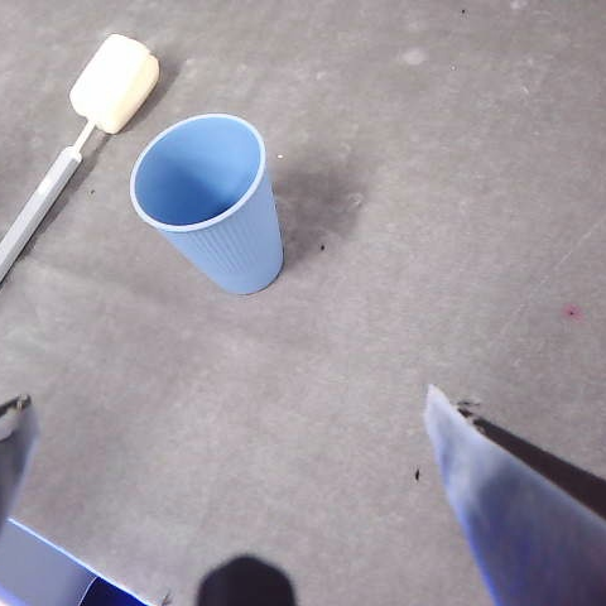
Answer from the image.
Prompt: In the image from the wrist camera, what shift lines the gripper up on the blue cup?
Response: Left: 2.4 cm and up: 0.4 cm.

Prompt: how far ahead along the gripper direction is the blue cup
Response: 27.1 cm.

